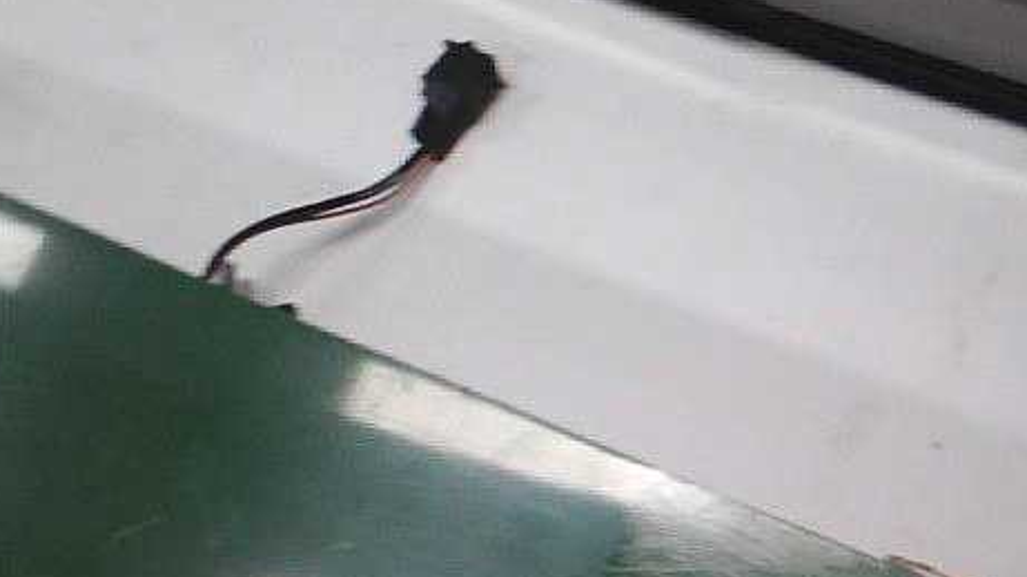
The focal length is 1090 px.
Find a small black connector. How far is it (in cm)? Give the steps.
Position in the image: (462, 81)
Edges: (420, 143), (482, 53)
Size in pixels = sqrt((482 - 420)^2 + (143 - 53)^2) = 109 px
True size ≈ 3.8 cm
Depth = focal length * true size / size in pixels = 1090 * 3.8 / 109 = 38.0 cm
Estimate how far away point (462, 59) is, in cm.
37.7
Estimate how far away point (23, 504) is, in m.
0.26
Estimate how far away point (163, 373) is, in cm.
27.4
